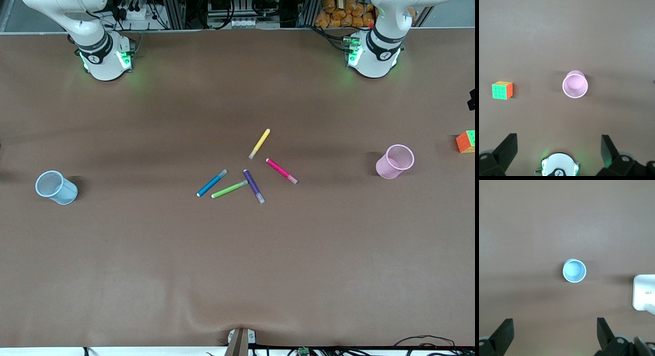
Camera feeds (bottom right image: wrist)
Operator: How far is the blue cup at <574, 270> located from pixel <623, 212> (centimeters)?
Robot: About 32.9 centimeters.
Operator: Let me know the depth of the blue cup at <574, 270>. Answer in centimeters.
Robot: About 63.6 centimeters.
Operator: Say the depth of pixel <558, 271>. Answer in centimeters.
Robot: About 64.2 centimeters.
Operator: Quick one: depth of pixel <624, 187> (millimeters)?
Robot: About 606 millimeters.
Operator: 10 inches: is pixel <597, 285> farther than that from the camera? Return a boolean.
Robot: True
